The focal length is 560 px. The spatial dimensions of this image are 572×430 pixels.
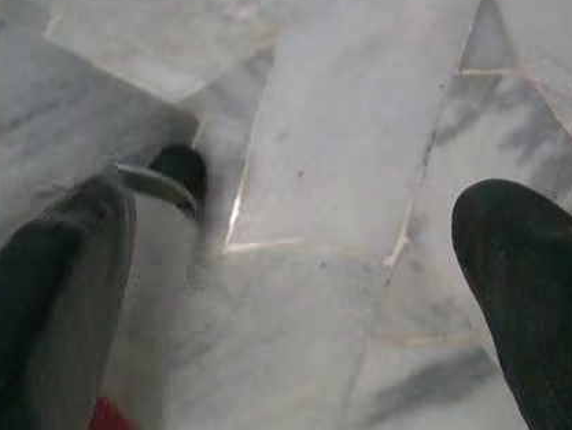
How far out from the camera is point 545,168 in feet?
2.142

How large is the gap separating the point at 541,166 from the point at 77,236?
66.5cm

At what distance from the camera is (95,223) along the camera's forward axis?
7.8 centimetres

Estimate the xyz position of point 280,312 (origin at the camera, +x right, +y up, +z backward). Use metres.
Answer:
(-0.007, -0.109, -0.643)

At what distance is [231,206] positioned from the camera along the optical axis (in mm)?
626

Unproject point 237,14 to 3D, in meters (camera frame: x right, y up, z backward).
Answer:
(-0.054, 0.224, -0.601)

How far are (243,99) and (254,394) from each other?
336mm

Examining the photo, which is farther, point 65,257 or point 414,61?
point 414,61

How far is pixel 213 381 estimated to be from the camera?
0.644m

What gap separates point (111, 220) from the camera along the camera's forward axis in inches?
3.35

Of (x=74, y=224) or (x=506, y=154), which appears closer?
(x=74, y=224)

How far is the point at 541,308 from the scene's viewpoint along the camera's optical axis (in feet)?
0.254

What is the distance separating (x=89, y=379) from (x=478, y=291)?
0.210ft

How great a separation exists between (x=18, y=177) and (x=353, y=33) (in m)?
0.407

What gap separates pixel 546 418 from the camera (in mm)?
80

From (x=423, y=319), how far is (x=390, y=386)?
3.42 inches

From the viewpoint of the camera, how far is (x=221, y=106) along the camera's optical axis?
612 millimetres

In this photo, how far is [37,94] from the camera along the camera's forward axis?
58.7 centimetres

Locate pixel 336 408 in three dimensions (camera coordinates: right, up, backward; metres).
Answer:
(0.057, -0.221, -0.663)

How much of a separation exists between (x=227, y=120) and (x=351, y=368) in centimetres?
31.8

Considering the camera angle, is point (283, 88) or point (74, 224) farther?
point (283, 88)
